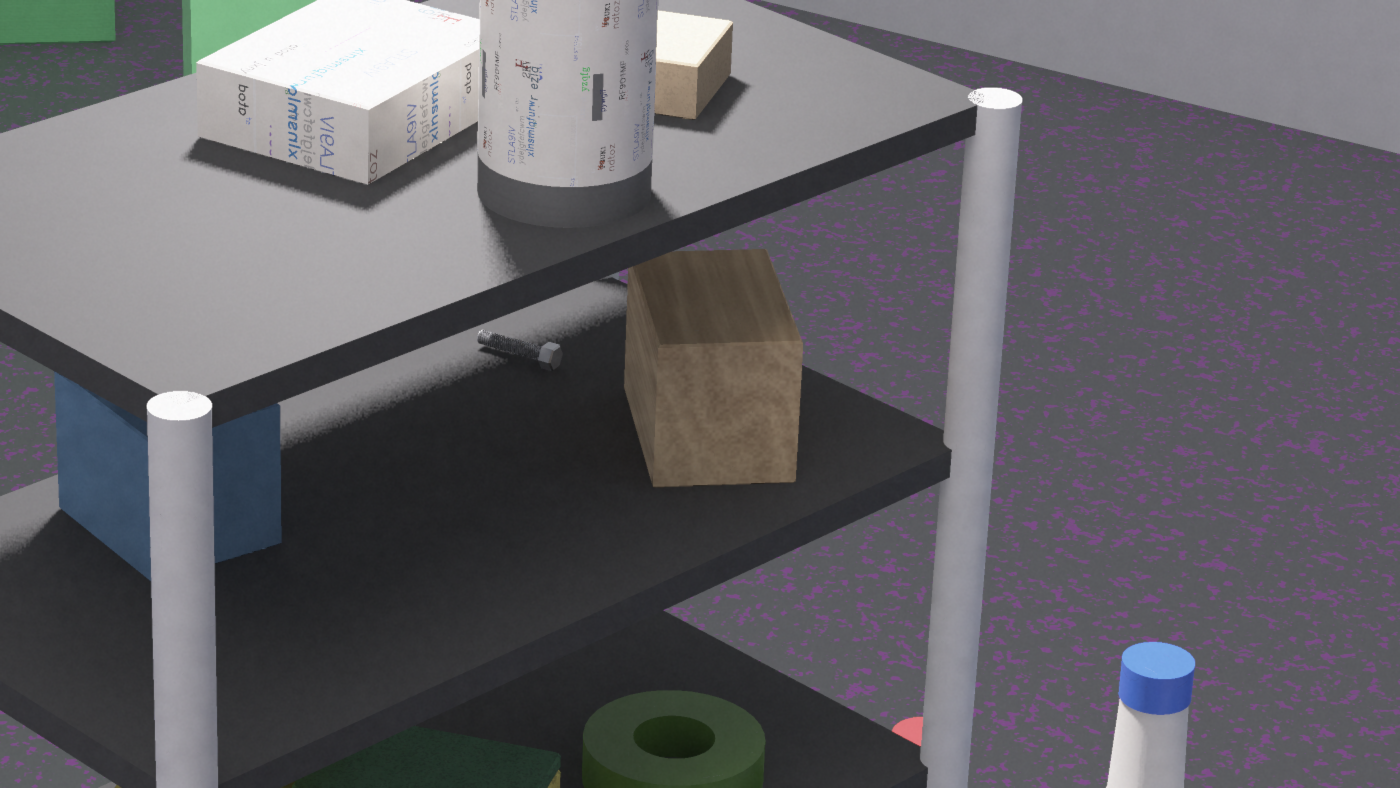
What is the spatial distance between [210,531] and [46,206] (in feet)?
0.55

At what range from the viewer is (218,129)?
4.670 ft

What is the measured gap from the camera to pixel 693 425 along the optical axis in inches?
59.11

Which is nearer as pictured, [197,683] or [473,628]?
[197,683]

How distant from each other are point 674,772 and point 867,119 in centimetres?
27.1

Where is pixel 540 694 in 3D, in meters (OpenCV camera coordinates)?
(-0.064, 0.121, 1.650)

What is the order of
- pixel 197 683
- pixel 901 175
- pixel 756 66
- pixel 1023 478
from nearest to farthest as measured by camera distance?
pixel 197 683 → pixel 756 66 → pixel 1023 478 → pixel 901 175

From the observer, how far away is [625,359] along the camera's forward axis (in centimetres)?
157.6

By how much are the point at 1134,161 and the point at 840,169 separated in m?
3.31

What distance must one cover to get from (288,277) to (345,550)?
160 millimetres

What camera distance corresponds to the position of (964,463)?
5.079 ft

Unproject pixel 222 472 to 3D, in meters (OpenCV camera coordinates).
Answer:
(-0.167, 0.027, 1.432)

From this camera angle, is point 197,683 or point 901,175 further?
point 901,175

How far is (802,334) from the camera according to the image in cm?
426.4

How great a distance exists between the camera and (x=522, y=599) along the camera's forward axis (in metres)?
1.43

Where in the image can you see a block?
(713,369)

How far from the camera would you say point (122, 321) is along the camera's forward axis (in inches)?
51.06

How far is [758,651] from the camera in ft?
12.05

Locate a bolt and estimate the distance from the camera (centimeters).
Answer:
(524,349), 159.8 centimeters
